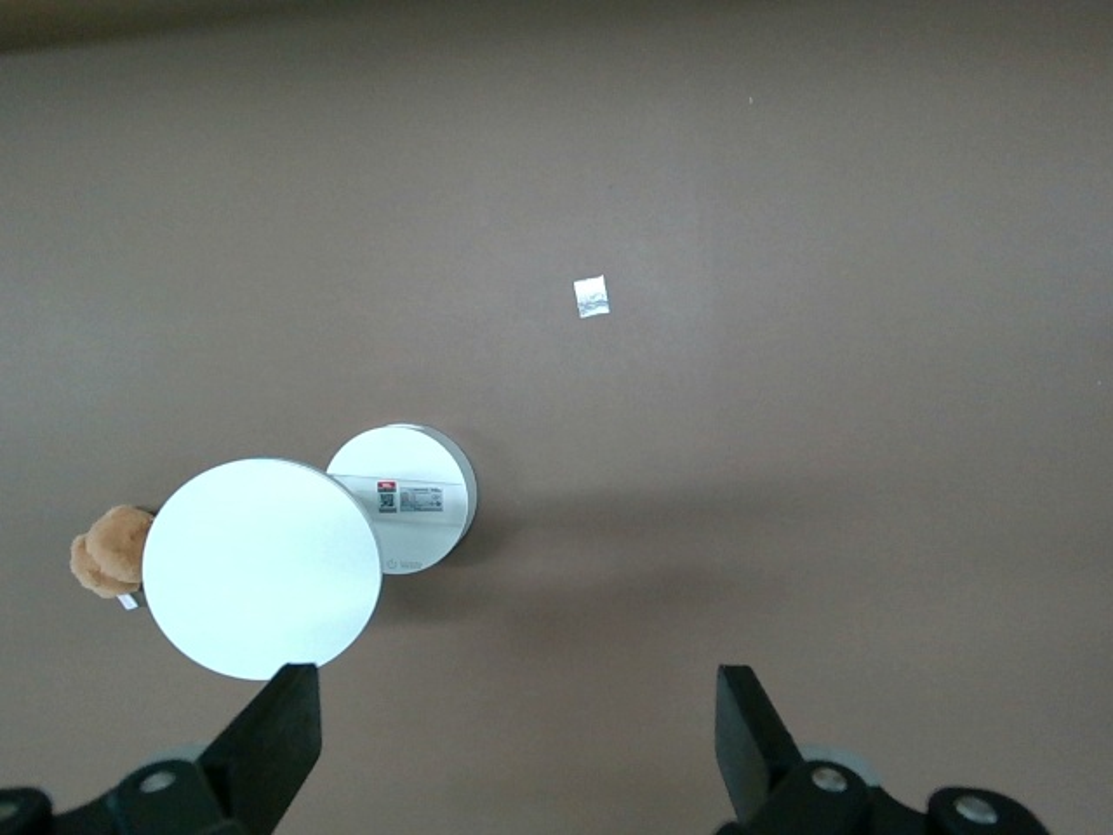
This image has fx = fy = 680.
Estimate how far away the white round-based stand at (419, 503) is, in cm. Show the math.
Real size ≈ 11.1 cm
Edges: (377, 430), (447, 552)
Size in pixels = √((447 − 377)² + (552 − 430)²) = 141 px
Distance from the camera = focal length × real size / size in pixels = 680 × 11.1 / 141 = 53.5 cm
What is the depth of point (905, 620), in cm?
54.3
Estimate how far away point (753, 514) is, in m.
0.54
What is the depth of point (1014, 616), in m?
0.54
